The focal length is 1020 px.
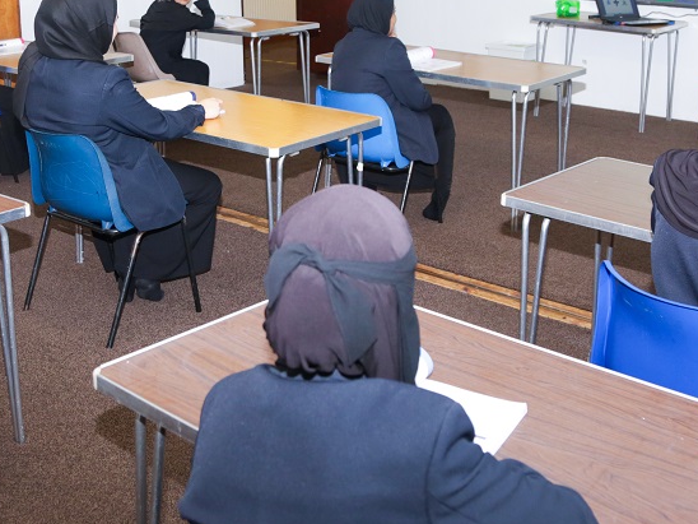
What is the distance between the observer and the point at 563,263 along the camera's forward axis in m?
4.44

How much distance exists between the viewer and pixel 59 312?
3928mm

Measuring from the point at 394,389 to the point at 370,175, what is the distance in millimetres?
3749

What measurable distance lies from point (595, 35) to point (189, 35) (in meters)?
2.98

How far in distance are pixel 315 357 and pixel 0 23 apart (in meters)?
5.91

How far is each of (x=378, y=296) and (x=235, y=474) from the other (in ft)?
0.90

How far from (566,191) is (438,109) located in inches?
82.4

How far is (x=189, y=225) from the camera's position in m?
3.97

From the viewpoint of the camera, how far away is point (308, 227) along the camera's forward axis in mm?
1290

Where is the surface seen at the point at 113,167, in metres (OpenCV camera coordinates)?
(-0.81, -0.32, 3.46)

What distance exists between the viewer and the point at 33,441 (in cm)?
302

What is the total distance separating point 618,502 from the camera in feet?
4.92

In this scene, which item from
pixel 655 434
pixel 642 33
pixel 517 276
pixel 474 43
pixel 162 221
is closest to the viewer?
pixel 655 434

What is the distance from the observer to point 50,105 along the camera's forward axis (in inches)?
135

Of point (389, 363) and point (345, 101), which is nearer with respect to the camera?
point (389, 363)

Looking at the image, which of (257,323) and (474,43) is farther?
(474,43)

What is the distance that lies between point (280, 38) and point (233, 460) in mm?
9855

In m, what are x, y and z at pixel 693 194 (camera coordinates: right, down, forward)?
(0.73, -0.15, 2.17)

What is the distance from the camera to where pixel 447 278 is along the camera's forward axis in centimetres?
427

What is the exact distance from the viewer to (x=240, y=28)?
21.1 feet

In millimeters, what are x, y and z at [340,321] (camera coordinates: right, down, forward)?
(-10, 69, 1209)

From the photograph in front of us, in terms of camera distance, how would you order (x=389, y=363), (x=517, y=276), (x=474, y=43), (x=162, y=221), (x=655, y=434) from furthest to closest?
(x=474, y=43)
(x=517, y=276)
(x=162, y=221)
(x=655, y=434)
(x=389, y=363)

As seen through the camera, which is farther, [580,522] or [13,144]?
[13,144]
